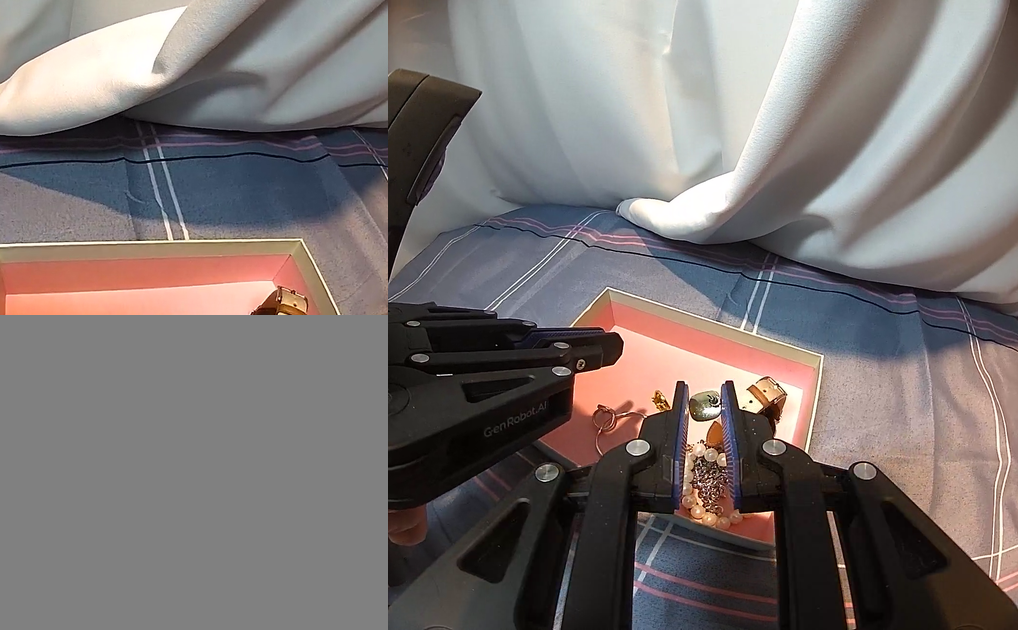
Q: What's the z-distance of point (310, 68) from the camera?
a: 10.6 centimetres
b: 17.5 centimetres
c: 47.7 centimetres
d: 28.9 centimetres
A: d
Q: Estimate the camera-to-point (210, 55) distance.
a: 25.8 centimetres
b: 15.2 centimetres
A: a
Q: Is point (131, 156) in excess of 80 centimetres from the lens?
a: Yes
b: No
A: b
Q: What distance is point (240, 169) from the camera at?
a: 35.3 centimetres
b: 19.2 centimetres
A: a
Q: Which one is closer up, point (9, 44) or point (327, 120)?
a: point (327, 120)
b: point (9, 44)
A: b
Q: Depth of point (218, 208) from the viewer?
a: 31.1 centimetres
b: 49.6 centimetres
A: a
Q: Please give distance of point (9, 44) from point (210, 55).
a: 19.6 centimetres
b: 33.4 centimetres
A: a
